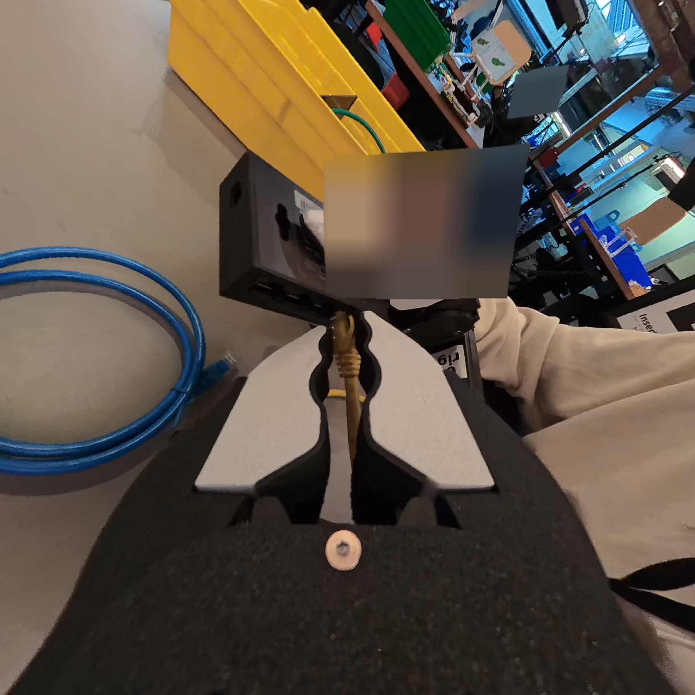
**Can you tell how far the dark grey switch at pixel (263, 233) is from the camera?**
around 0.103 m

**how far past the surface at (588, 465) is the cream sleeve at pixel (564, 376), depth-wise**
around 0.060 m

**between the surface at (421, 48) and the surface at (133, 367) which is further from camera**
the surface at (421, 48)

**The surface at (588, 465) is how far from the surface at (133, 367)?**
around 0.415 m

**How far does the surface at (393, 380) lie from the point of view of this shot?**
around 0.092 m

